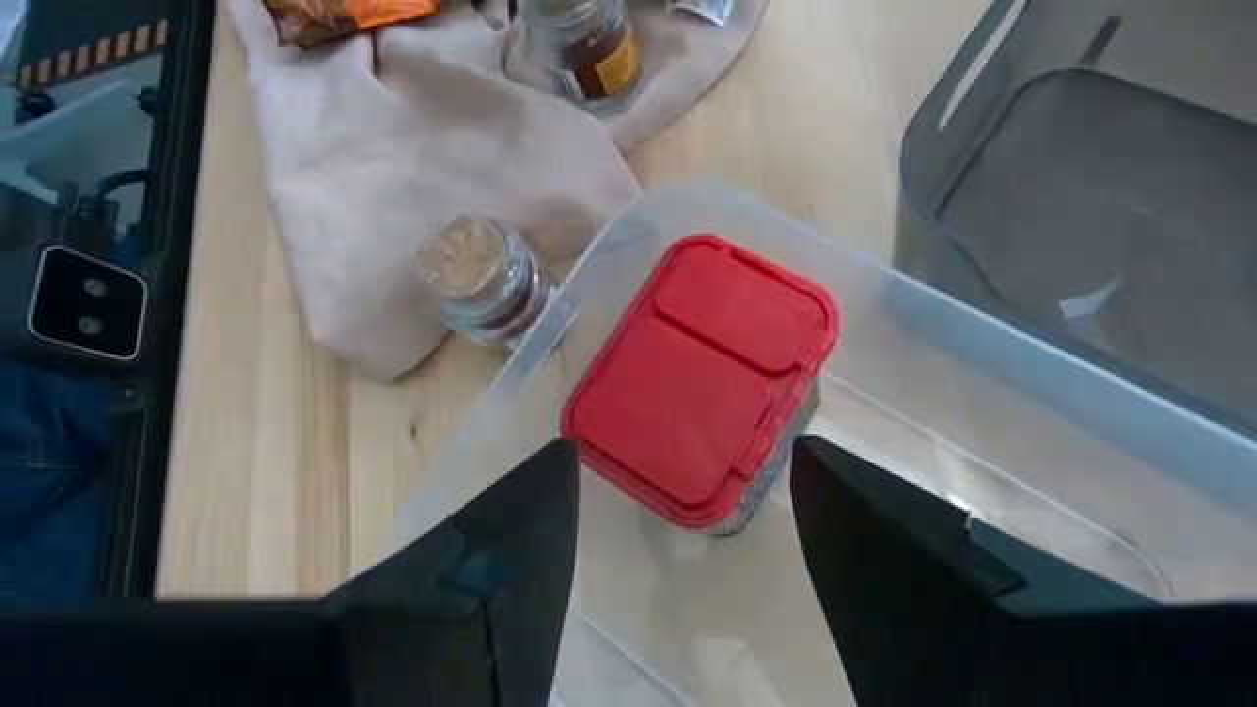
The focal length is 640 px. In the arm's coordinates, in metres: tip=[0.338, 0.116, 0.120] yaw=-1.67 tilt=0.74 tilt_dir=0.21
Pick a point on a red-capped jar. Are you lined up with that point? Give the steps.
Red-capped jar: pixel (692, 403)
Spot straight below the gripper: (718, 487)
Error right in the picture ≈ -0.005 m
Error up in the picture ≈ 0.020 m
Picture right, in the arm's axes = (cos(yaw), sin(yaw)) = (cos(-1.67), sin(-1.67)) = (-0.099, -0.995)
Picture up, in the arm's axes = (-sin(yaw), cos(yaw)) = (0.995, -0.099)
Move = error right × picture right + error up × picture up = -0.005 × (-0.099, -0.995) + 0.020 × (0.995, -0.099) = (0.020, 0.003) m
Goal = tip + move = (0.338, 0.116) + (0.020, 0.003) = (0.358, 0.119) m
Distance to move = √(0.020² + 0.003²) = 0.02022 m
Lined up (within 0.02 m)? 0.02022 ≥ 0.02, so no
